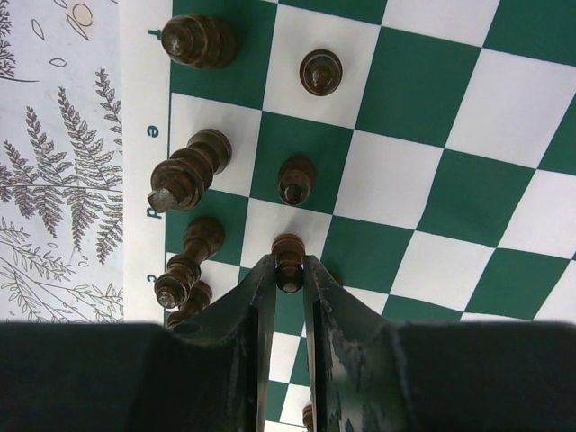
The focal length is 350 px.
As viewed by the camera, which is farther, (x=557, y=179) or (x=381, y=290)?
(x=381, y=290)

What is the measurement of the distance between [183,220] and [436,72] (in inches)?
4.78

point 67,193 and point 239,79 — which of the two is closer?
point 239,79

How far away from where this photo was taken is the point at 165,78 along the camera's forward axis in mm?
136

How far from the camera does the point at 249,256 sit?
0.553 ft

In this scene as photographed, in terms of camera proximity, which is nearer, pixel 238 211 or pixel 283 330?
pixel 238 211

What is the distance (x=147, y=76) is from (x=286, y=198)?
0.073 metres

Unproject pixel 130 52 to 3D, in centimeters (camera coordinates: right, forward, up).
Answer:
(-6.1, 13.3, 6.3)

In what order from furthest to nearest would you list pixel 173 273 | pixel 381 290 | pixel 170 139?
pixel 381 290 → pixel 170 139 → pixel 173 273

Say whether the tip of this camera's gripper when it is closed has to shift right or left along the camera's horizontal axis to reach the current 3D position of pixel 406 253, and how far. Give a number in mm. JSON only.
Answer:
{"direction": "right", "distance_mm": 54}

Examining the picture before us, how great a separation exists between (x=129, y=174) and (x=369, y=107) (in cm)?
10.6

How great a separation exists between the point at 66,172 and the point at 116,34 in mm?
65

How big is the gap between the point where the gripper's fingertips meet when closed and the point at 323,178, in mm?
40

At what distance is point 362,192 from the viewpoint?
0.492ft

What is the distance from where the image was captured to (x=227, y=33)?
117mm

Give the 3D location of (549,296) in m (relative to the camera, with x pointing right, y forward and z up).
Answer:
(0.124, 0.167, -0.037)

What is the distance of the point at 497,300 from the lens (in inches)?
6.68

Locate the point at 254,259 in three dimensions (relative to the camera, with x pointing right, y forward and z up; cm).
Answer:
(-1.8, 16.9, -1.9)

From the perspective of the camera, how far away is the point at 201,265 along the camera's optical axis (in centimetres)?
17.2

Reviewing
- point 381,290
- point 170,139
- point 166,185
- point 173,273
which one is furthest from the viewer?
point 381,290

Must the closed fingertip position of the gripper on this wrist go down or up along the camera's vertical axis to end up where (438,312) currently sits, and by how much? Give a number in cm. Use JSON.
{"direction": "down", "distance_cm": 2.7}

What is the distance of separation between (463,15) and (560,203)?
8.7 centimetres

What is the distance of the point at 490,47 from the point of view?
0.124 m

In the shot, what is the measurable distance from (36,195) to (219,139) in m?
0.097

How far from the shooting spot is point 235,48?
0.413 feet

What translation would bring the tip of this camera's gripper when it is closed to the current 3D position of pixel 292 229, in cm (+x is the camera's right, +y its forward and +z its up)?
(0.2, 1.1, 1.5)

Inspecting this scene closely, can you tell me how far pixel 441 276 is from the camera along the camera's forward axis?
0.166m
